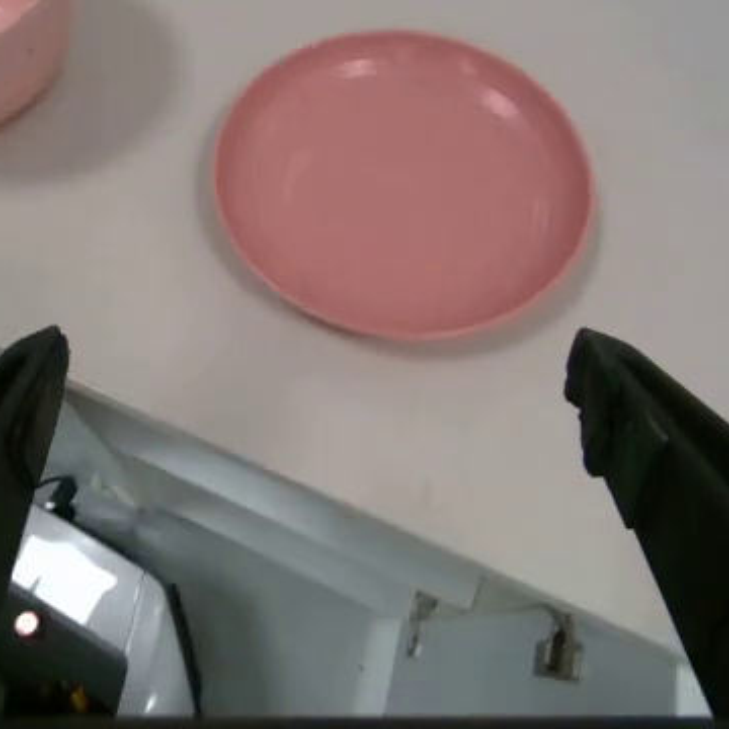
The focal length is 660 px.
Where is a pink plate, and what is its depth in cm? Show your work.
Pixel: (403, 169)
Endpoints: (217, 186), (590, 186)
Span in the image = 590 - 217 = 373 px
Real span ~ 16.9 cm
Distance = focal length * real span / span in the image = 660 * 16.9 / 373 = 29.9 cm
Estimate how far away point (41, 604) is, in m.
0.803
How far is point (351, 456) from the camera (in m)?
0.272
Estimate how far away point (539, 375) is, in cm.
28.3
